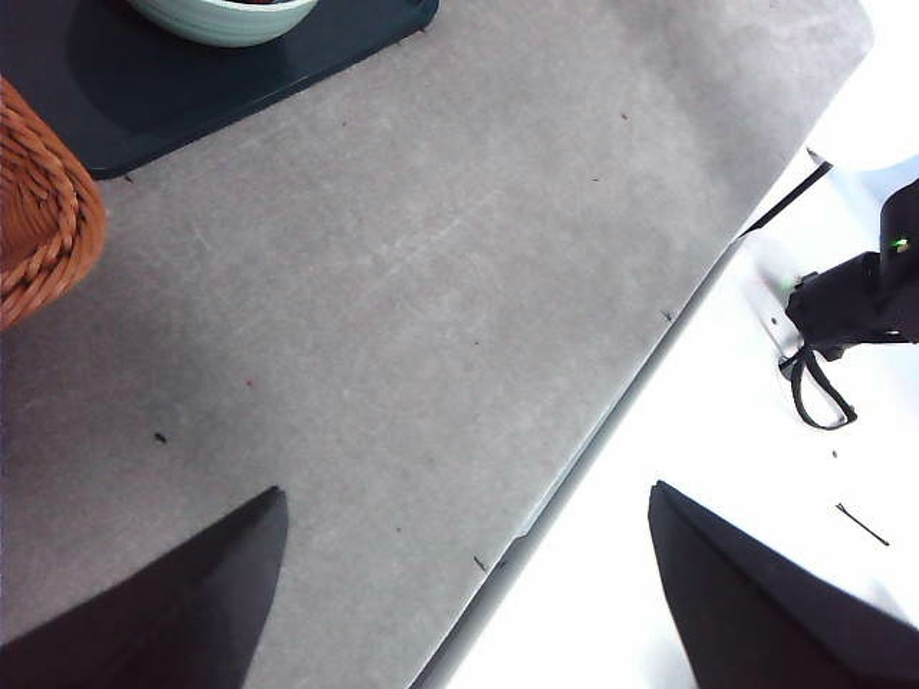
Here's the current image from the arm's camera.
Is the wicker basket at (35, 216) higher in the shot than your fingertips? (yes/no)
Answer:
Yes.
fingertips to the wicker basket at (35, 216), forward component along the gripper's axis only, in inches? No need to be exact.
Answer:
5in.
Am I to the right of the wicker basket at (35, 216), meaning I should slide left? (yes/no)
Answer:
Yes.
